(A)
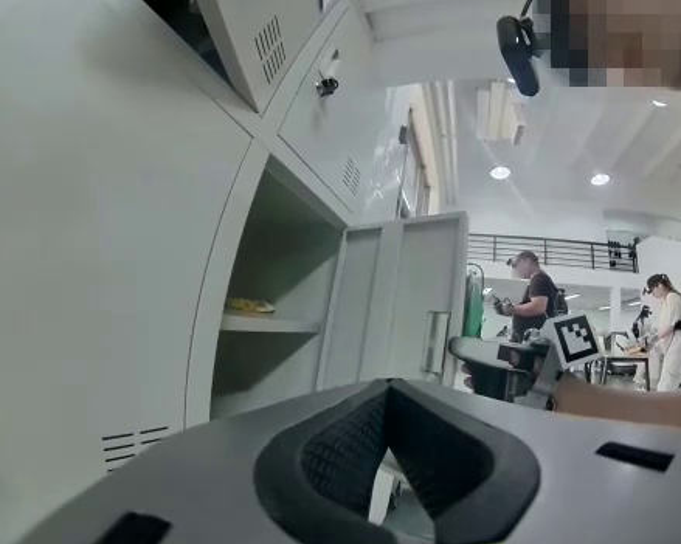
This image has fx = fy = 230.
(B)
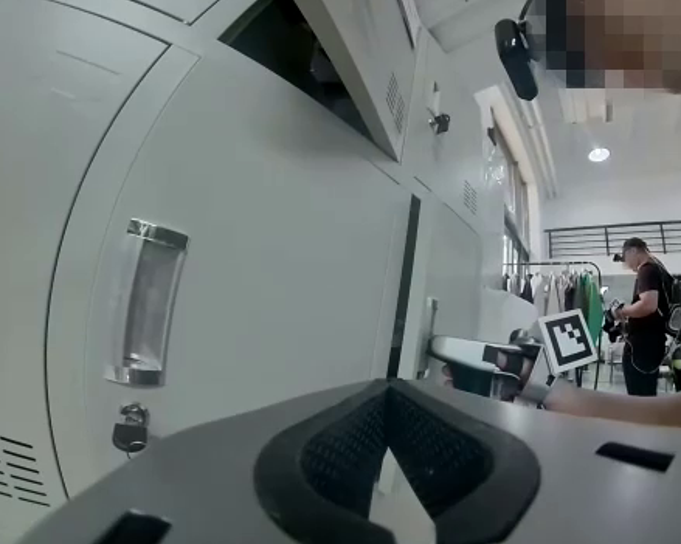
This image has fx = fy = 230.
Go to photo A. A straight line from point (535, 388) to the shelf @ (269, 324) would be 38.0 cm long.
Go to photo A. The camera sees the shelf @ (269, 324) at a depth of 37.3 cm.
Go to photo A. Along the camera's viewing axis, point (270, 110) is 26.4 cm out.
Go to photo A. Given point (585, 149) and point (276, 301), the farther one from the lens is point (585, 149).
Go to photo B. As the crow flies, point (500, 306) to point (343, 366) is 38.5 cm.
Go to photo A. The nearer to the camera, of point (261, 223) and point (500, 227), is point (261, 223).
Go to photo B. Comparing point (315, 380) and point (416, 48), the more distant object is point (416, 48).
